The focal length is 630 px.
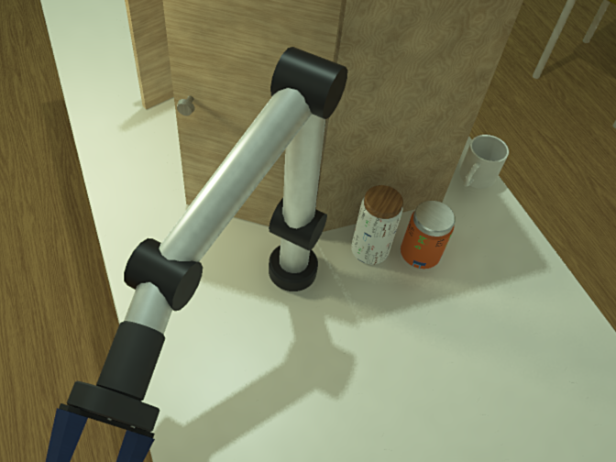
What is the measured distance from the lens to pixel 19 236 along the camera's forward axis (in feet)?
6.681

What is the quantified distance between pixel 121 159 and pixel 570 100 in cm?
204.6

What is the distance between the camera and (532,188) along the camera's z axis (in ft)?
7.701

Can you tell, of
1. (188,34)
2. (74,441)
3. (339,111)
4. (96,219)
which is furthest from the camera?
(96,219)

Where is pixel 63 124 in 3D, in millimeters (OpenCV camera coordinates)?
(-929, -407, 2355)

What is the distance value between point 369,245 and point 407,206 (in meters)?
0.162

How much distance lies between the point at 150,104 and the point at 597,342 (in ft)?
3.191

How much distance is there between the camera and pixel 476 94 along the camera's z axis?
1.027 m

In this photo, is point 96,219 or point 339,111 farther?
point 96,219

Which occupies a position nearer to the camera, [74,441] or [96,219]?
[74,441]

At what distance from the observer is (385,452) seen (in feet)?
3.132

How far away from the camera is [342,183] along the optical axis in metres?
1.090

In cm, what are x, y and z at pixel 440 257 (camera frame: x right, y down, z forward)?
(23.5, 4.6, 114.3)

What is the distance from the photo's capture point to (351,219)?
1190 mm

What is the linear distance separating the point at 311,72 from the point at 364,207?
368 mm

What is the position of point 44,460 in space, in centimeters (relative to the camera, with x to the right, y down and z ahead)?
(-69.5, 60.6, 162.9)

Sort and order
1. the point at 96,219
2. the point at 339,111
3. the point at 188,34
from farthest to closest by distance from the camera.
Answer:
the point at 96,219 → the point at 339,111 → the point at 188,34

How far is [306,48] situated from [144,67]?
0.534m

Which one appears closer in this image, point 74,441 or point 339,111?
point 74,441

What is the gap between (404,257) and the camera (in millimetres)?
1155

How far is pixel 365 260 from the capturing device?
1.142 metres

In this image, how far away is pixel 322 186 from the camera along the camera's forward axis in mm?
1076

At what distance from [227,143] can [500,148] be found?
560mm
